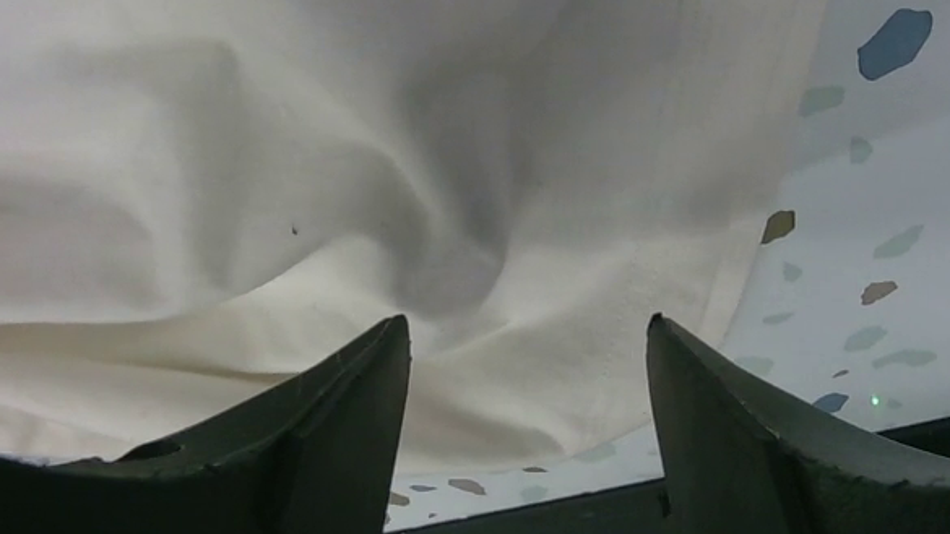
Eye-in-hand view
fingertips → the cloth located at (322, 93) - 70 mm
